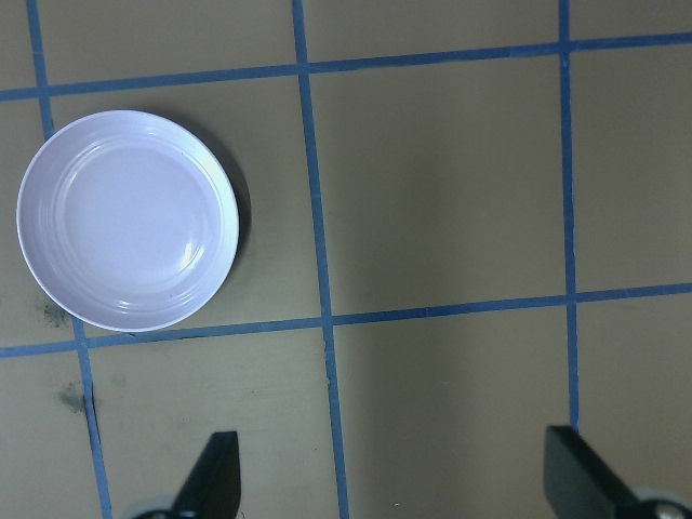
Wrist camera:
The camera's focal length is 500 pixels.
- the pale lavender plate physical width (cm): 20.0
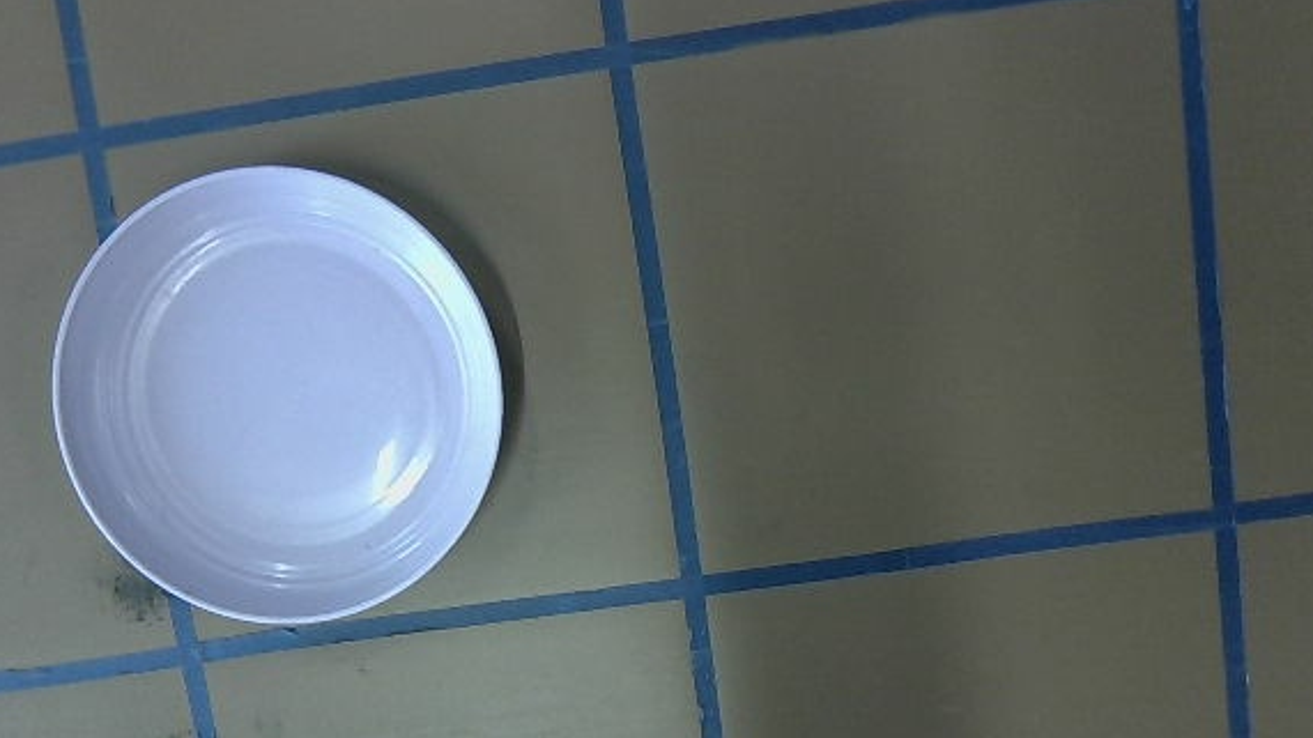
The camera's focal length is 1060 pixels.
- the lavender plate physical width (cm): 20.0
